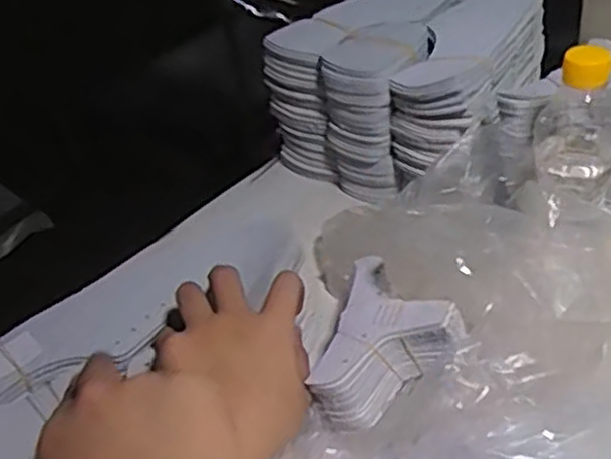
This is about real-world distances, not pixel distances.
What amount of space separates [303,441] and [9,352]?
0.717 feet

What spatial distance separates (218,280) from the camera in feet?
1.64

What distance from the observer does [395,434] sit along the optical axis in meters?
0.44

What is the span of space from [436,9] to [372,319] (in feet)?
1.15

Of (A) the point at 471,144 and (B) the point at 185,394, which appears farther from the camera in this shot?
(A) the point at 471,144

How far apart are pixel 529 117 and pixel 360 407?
0.26 meters

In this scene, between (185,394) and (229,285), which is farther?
(229,285)

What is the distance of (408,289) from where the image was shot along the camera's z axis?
50.1cm

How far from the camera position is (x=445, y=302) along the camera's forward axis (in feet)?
1.57

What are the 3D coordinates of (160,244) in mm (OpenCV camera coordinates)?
(-130, 13, 658)

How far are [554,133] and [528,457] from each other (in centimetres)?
25.6

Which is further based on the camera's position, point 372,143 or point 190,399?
point 372,143

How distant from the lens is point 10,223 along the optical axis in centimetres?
235.9

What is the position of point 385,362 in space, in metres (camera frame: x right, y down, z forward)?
(0.053, 0.088, 0.478)

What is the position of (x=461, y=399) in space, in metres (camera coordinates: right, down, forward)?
(0.092, 0.101, 0.428)

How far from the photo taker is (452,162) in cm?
56.8

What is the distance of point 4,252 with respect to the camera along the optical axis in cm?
236.0

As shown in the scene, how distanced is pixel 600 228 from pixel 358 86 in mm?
231

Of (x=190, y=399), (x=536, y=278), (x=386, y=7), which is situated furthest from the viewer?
(x=386, y=7)

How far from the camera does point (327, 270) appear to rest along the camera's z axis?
0.60m

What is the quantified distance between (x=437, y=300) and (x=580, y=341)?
0.304 ft

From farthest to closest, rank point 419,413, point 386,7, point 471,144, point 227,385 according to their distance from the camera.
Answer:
point 386,7
point 471,144
point 419,413
point 227,385

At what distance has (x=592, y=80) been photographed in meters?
0.47
